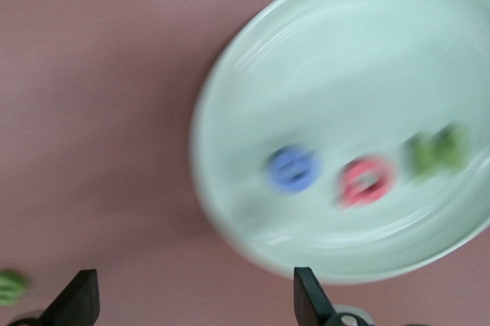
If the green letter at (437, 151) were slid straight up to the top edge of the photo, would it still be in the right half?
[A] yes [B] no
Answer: [A] yes
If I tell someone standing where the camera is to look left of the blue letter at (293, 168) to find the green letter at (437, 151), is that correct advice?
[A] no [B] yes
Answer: [A] no
